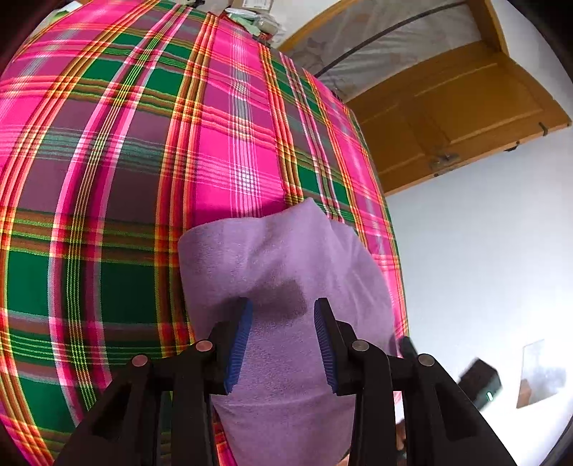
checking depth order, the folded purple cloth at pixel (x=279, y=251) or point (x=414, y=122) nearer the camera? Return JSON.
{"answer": "folded purple cloth at pixel (x=279, y=251)"}

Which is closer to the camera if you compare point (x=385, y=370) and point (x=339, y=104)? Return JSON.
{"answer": "point (x=385, y=370)"}

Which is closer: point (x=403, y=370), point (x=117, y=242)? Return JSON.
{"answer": "point (x=403, y=370)"}

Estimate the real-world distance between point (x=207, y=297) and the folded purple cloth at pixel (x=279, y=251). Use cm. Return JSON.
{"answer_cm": 5.5}

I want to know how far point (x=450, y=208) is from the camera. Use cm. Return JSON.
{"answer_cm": 103.0}

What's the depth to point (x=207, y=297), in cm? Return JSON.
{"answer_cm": 10.9}

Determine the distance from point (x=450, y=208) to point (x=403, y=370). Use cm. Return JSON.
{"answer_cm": 137.2}

